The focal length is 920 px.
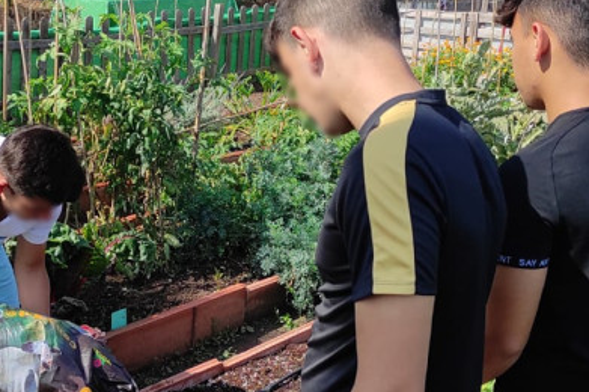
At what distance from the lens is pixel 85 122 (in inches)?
190

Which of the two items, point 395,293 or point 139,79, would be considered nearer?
point 395,293

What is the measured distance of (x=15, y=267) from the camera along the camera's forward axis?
11.1 ft

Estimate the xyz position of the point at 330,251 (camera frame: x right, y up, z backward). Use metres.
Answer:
(0.06, -0.09, -1.49)

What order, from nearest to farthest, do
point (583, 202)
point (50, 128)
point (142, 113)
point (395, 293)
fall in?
point (395, 293) < point (583, 202) < point (50, 128) < point (142, 113)

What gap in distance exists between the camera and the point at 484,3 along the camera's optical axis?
8698 mm

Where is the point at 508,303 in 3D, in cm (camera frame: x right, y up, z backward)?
(41, -21, -182)

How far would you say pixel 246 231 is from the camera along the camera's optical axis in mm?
5226

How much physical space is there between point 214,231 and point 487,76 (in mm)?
2682

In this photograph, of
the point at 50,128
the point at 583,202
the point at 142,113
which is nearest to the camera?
the point at 583,202

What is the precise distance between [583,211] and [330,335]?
2.02 ft

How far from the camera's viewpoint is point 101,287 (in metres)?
4.71

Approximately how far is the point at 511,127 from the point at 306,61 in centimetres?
448

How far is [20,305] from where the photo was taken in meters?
3.41

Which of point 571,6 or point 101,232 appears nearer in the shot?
point 571,6

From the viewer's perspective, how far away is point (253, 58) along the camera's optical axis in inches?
437

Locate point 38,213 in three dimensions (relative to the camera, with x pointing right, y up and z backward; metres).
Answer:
(-0.80, -0.05, -2.81)

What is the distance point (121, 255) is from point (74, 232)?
46 centimetres

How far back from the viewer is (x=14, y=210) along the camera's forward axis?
2.78 m

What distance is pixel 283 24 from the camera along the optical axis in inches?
63.4

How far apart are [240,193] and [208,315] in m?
1.08

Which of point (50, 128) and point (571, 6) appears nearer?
point (571, 6)

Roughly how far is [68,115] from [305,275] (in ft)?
4.84
